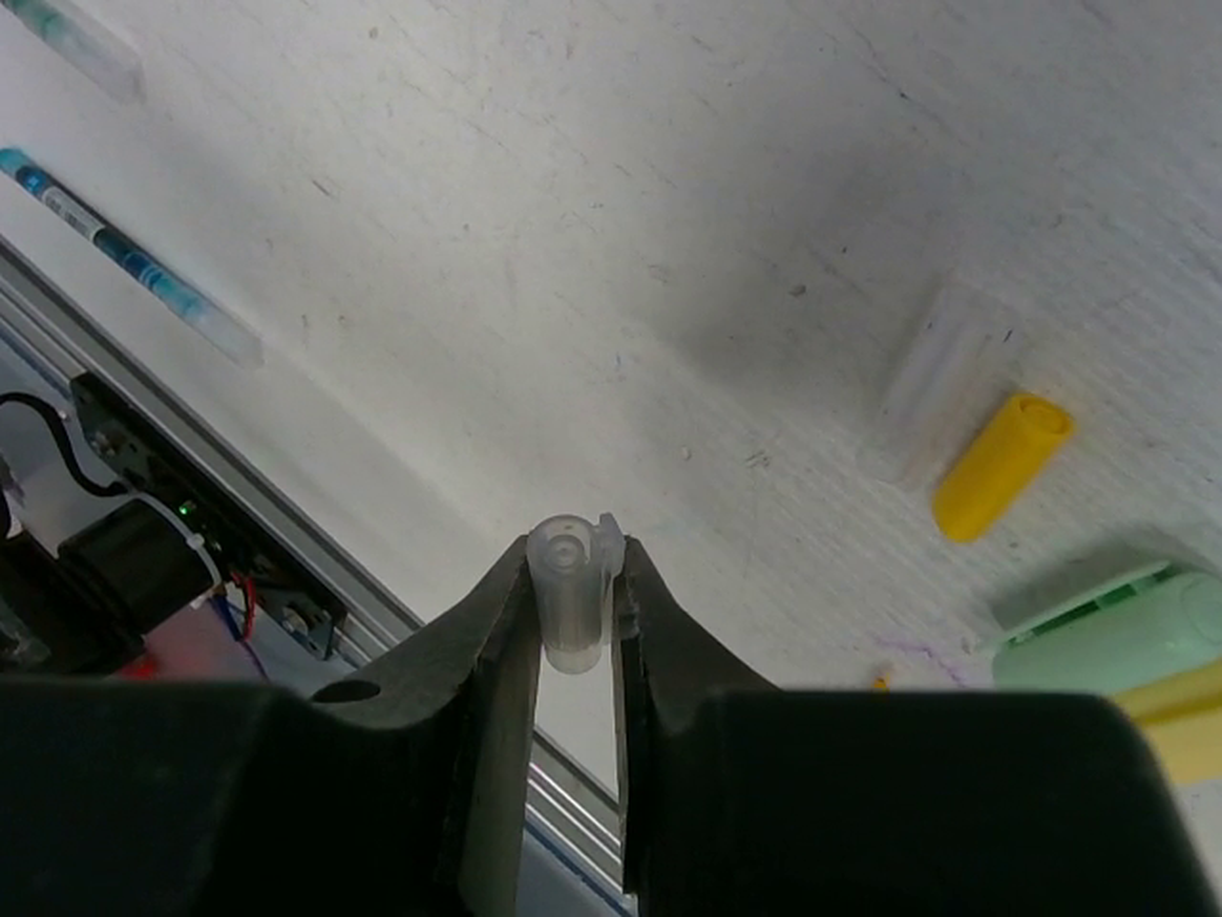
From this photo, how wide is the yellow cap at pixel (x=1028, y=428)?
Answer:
12 millimeters
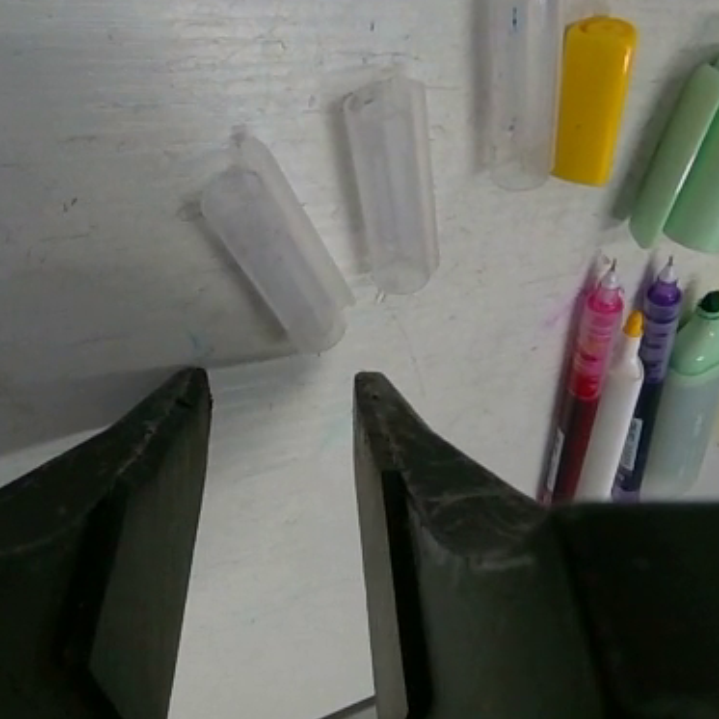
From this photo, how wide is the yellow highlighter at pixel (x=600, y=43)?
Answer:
12 millimeters
